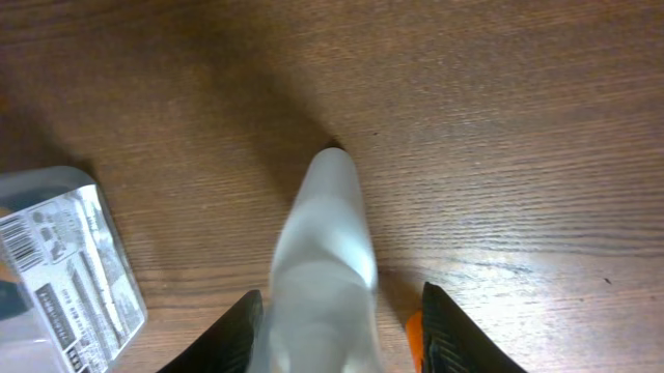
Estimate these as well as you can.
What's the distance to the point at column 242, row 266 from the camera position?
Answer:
Around 20.6 cm.
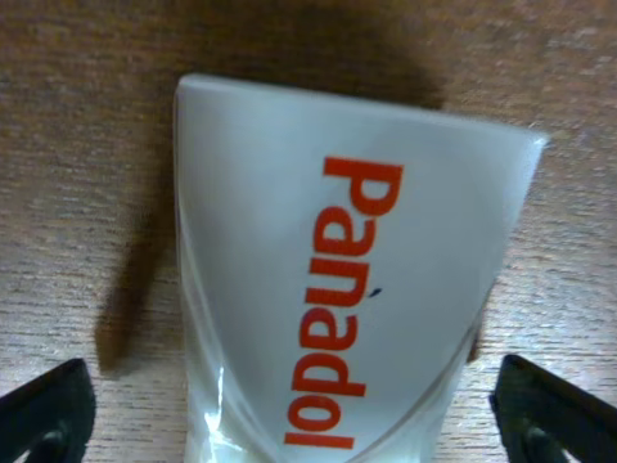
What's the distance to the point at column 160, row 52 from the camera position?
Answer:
Around 7.7 cm.
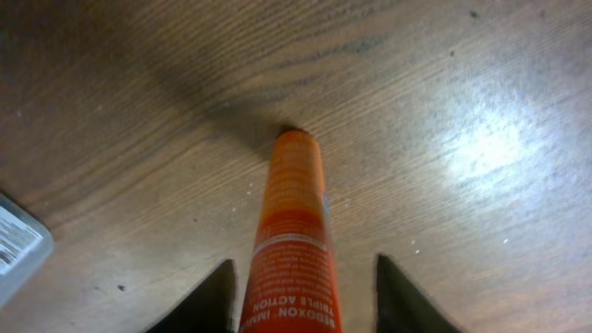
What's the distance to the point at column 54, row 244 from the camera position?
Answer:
Around 21.0 cm.
